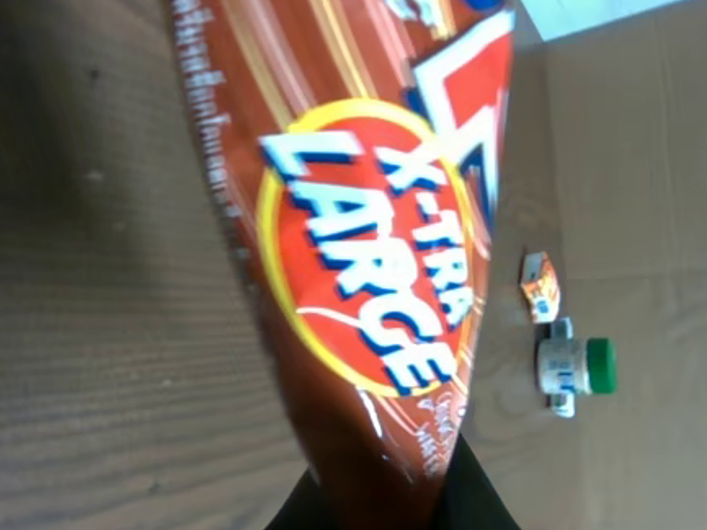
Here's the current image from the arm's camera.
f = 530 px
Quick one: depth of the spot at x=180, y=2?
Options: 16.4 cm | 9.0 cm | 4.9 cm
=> 4.9 cm
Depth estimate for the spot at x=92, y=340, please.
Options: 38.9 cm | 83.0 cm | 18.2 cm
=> 18.2 cm
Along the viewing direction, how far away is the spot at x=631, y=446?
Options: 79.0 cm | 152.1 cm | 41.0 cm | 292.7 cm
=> 79.0 cm
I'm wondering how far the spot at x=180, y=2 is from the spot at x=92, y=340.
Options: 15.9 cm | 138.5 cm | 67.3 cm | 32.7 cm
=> 15.9 cm
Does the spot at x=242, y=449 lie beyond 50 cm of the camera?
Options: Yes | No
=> No
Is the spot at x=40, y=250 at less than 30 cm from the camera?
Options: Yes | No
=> Yes
